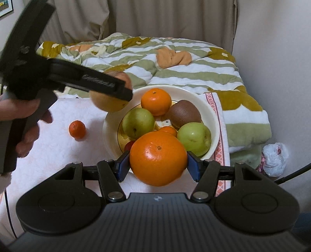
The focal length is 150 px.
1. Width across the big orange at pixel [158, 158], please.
1.9 inches
